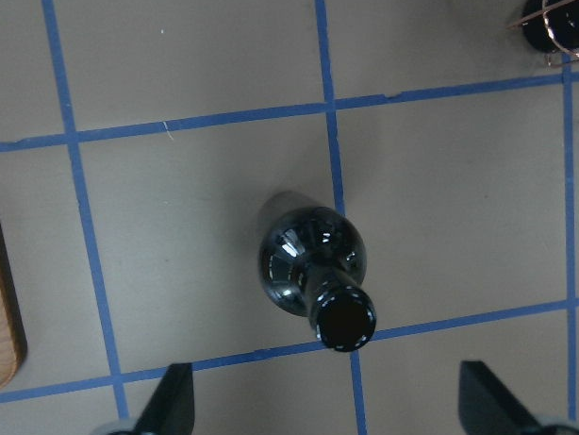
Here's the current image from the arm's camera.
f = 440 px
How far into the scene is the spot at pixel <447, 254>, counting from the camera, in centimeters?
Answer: 45.2cm
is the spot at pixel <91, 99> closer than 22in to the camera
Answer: Yep
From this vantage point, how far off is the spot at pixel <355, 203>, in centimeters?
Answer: 43.3cm
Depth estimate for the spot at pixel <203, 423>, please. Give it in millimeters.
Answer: 452mm
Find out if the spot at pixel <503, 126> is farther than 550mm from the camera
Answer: Nope
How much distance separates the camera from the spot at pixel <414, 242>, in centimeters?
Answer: 44.6cm
